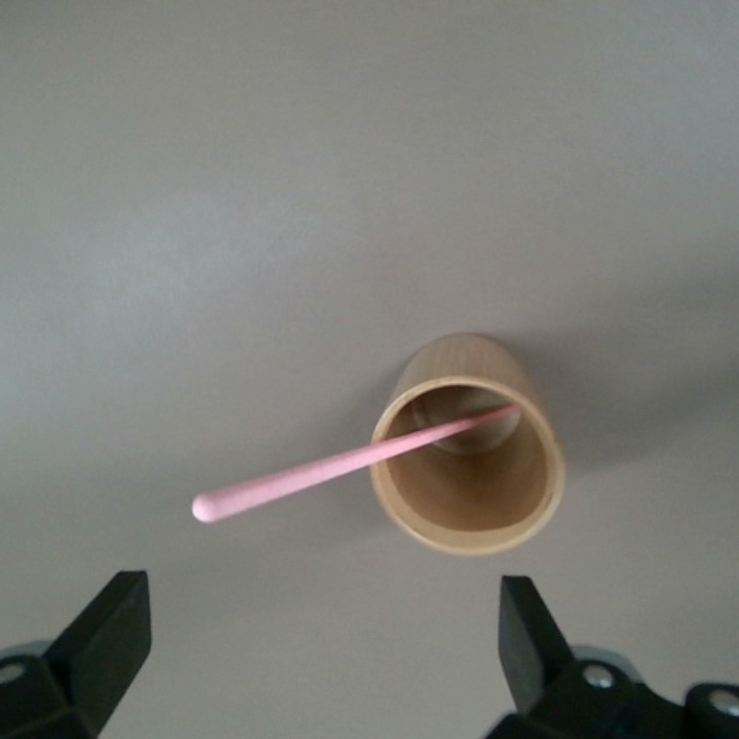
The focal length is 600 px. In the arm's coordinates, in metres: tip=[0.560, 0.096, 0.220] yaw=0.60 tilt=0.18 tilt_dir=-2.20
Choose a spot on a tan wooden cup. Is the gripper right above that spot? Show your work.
Tan wooden cup: pixel (467, 450)
Spot straight below the gripper: (382, 468)
Offset right in the image ≈ 0.037 m
Offset up in the image ≈ -0.024 m (measured parallel to the ground, though from here the point appears above the landing spot)
Image right, in the arm's axes = (cos(yaw), sin(yaw)) = (cos(0.60), sin(0.60)) = (0.825, 0.565)
Image up, in the arm's axes = (-sin(yaw), cos(yaw)) = (-0.565, 0.825)
Move = offset right × image right + offset up × image up = 0.037 × (0.825, 0.565) + (-0.024) × (-0.565, 0.825) = (0.044, 0.001) m
New position = tip + move = (0.560, 0.096) + (0.044, 0.001) = (0.604, 0.097) m
Length of the move = √(0.044² + 0.001²) = 0.044 m
Lined up (within 0.02 m)? 0.044 ≥ 0.02, so no
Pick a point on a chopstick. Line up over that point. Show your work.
Chopstick: pixel (337, 464)
Spot straight below the gripper: (382, 468)
Offset right in the image ≈ -0.012 m
Offset up in the image ≈ 0.013 m
Image right, in the arm's axes = (cos(yaw), sin(yaw)) = (cos(0.60), sin(0.60)) = (0.825, 0.565)
Image up, in the arm's axes = (-sin(yaw), cos(yaw)) = (-0.565, 0.825)
Move = offset right × image right + offset up × image up = -0.012 × (0.825, 0.565) + 0.013 × (-0.565, 0.825) = (-0.017, 0.004) m
New position = tip + move = (0.560, 0.096) + (-0.017, 0.004) = (0.543, 0.100) m
Length of the move = √((-0.017)² + 0.004²) = 0.017 m
Lined up to begin with (within 0.02 m)? 0.017 < 0.02, so yes
